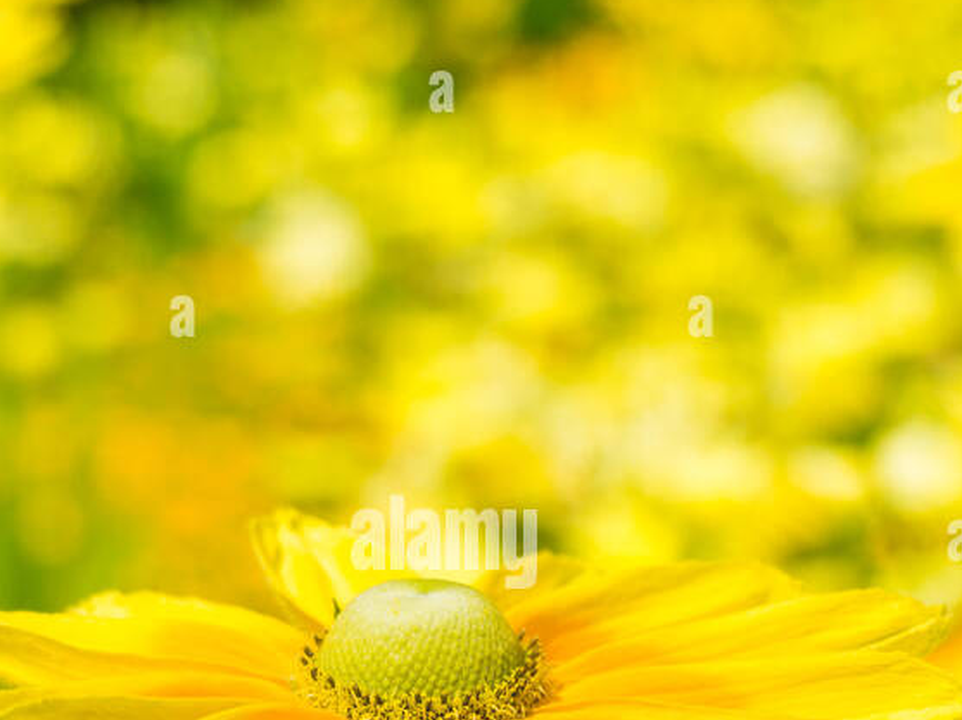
> Which lies at a shorter distance from the camera: the point at column 503, row 232 or the yellow flower at pixel column 465, row 715?
The yellow flower at pixel column 465, row 715.
> Tell me how far into the scene the flower center disc sits, measured from the camera.
About 0.324 metres.
> Which has the larger distance to the camera, the point at column 59, row 644 or the point at column 854, row 499?
The point at column 854, row 499.
> The point at column 487, row 672 — depth?
About 0.328 metres.
